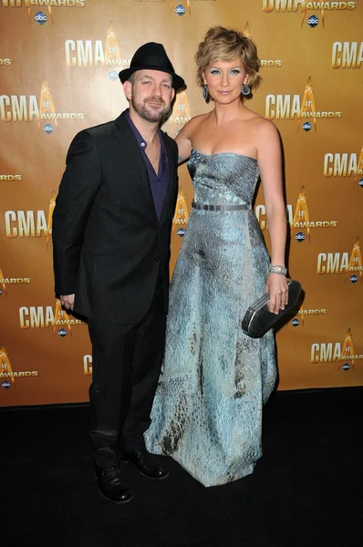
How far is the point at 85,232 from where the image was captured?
8.52 feet

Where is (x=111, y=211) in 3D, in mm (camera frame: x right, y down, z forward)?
(-327, -293, 2518)

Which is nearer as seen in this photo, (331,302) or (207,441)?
(207,441)

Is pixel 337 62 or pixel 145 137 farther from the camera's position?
pixel 337 62

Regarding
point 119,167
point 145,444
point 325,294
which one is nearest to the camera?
point 119,167

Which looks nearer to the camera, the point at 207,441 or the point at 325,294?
the point at 207,441

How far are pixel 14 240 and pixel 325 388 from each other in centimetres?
240

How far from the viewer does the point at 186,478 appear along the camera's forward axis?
2.91 m

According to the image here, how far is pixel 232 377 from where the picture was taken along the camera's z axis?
274 cm

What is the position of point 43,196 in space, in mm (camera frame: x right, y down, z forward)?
(-862, -481, 3354)

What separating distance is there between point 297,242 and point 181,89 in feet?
4.08

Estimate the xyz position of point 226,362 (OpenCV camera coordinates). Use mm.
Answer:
(231, 455, 2750)

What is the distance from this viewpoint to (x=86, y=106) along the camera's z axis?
326cm

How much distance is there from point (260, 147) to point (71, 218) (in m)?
0.96

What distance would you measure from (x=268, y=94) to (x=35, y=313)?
205 cm

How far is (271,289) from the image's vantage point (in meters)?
2.61

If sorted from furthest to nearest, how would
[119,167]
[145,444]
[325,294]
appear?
[325,294] > [145,444] > [119,167]

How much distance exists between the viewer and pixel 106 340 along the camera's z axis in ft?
8.68

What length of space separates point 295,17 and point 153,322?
6.69ft

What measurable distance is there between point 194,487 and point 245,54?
86.3 inches

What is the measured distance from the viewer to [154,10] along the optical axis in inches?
124

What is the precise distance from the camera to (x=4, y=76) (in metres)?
3.16

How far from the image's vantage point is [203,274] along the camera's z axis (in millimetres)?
2781
